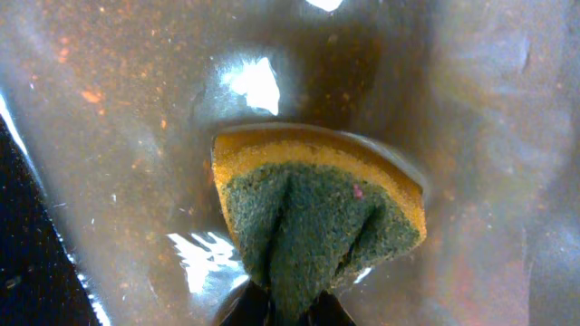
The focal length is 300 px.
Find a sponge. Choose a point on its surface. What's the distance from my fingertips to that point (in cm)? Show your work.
Where the fingertips would meet: at (286, 269), depth ≈ 9.5 cm
Sponge: at (323, 204), depth ≈ 6.6 cm
Forward = object depth − fingertip depth = 6.6 − 9.5 = -2.9 cm
Right of the fingertips ≈ 0.8 cm
Down from the fingertips ≈ -2.5 cm
Straight-line distance = √(forward² + right² + down²) = √((-2.9)² + 0.8² + (-2.5)²) = 3.9 cm
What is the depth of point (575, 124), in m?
0.078
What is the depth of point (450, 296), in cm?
9.3
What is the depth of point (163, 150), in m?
0.080
